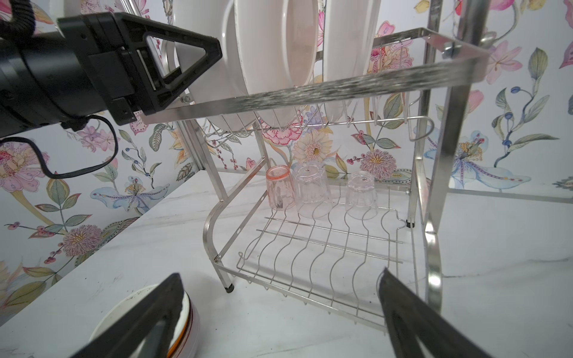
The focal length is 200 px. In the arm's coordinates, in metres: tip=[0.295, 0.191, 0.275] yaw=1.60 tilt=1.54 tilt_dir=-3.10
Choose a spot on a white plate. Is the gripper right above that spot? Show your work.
White plate: pixel (351, 18)
Spot straight below the gripper: below the picture
Offset right in the picture ≈ 0.075 m
Offset up in the picture ≈ 0.110 m
Picture right, in the arm's axes = (cos(yaw), sin(yaw)) = (cos(1.60), sin(1.60)) = (-0.029, 1.000)
Picture up, in the arm's axes = (-sin(yaw), cos(yaw)) = (-1.000, -0.029)
Move = offset right × picture right + offset up × picture up = 0.075 × (-0.029, 1.000) + 0.110 × (-1.000, -0.029) = (-0.112, 0.072) m
New position = tip + move = (0.295, 0.191) + (-0.112, 0.072) = (0.183, 0.263) m
Length of the move = √((-0.112)² + 0.072²) = 0.133 m
Lined up (within 0.02 m)? 0.133 ≥ 0.02, so no
